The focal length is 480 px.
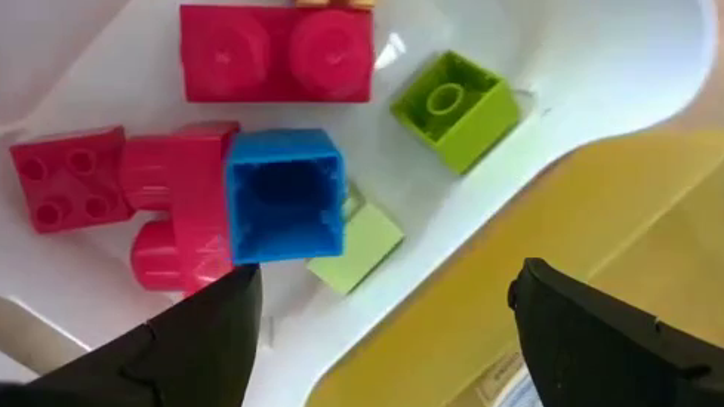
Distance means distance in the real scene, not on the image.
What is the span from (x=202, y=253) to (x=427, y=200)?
3.38 inches

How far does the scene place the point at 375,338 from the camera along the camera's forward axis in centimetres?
22.1

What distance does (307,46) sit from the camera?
0.464 ft

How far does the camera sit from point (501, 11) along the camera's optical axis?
184mm

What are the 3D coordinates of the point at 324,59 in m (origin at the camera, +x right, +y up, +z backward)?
(-0.011, 0.043, -0.143)

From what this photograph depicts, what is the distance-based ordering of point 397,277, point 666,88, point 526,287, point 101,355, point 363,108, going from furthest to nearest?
point 363,108 → point 397,277 → point 666,88 → point 526,287 → point 101,355

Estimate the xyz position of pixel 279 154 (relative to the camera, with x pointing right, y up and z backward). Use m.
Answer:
(-0.023, 0.014, -0.132)

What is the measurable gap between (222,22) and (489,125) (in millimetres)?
92

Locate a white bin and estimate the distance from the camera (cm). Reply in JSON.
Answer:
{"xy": [637, 28], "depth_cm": 13.7}

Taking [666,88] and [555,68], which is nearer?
[666,88]

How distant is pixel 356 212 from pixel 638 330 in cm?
10.6

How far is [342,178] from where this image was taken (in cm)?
13.7

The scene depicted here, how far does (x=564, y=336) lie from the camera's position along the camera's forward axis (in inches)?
3.36

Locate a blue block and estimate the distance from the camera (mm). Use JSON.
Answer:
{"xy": [287, 196], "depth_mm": 155}

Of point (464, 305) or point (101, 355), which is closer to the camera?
point (101, 355)

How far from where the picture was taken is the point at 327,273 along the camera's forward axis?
0.561 ft

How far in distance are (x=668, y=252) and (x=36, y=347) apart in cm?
28.9

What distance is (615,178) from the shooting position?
0.178 meters

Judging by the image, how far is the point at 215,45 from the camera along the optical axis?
0.140 meters
